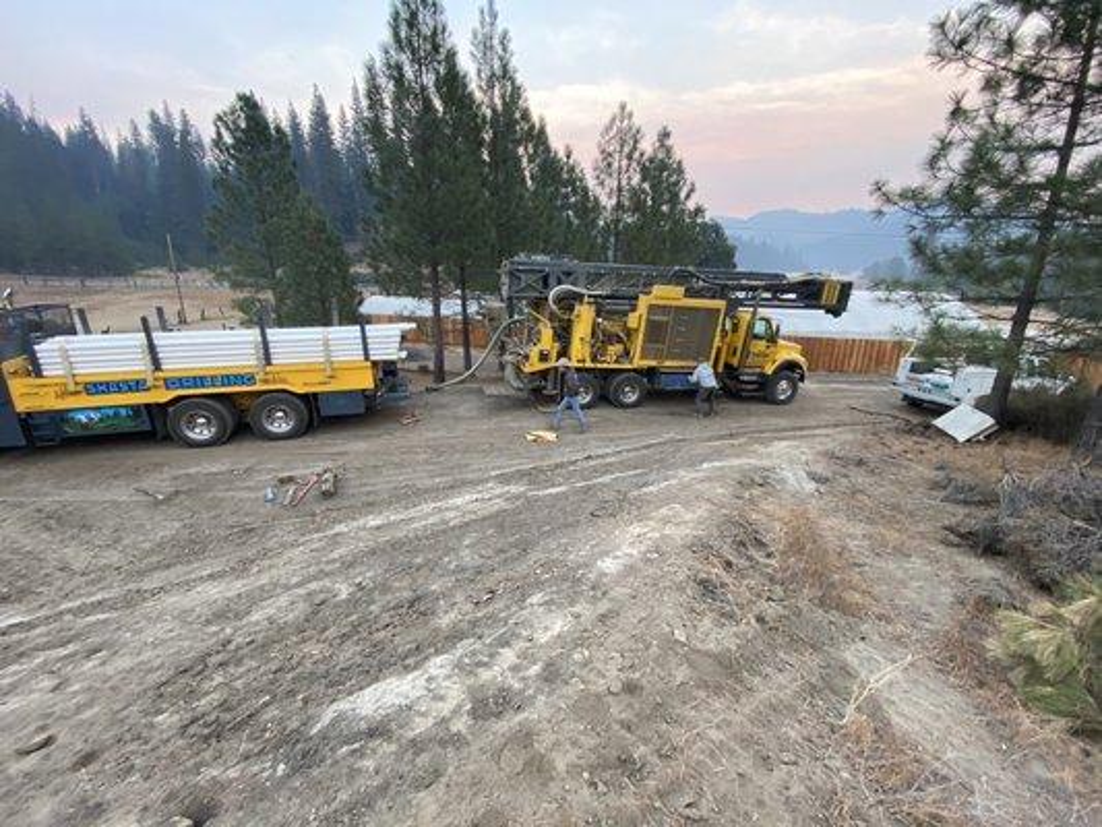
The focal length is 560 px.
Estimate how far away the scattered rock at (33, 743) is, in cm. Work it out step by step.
Endpoints: (17, 754), (55, 735)
True span ≈ 30.5 cm
Span in pixels = sqrt((55 - 17)^2 + (754 - 735)^2) = 42 px
Distance = focal length * true span / span in pixels = 560 * 30.5 / 42 = 406.7 cm
